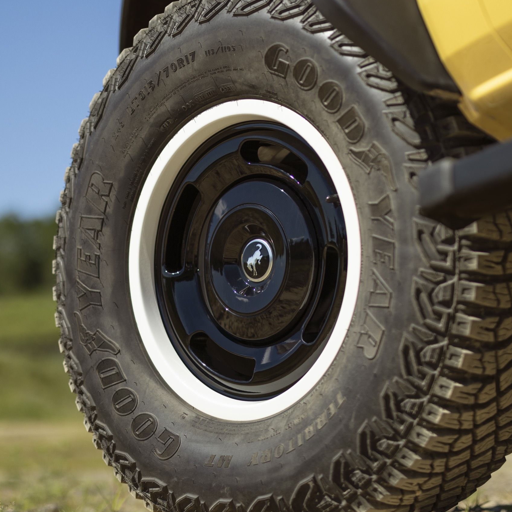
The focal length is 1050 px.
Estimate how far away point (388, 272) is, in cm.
134.9
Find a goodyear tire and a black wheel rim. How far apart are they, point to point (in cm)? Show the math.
Goodyear tire: pixel (290, 278), depth ≈ 151.7 cm
Black wheel rim: pixel (250, 260), depth ≈ 156.5 cm
Difference across the image ≈ 6.8 cm
Depth difference = 156.5 - 151.7 = 4.8 cm
Total distance = √(difference across the image² + depth difference²) = √(6.8² + 4.8²) = 8.3 cm
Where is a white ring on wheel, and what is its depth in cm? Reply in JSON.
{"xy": [148, 254], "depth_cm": 163.6}
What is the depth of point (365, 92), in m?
1.365
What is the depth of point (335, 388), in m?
1.384
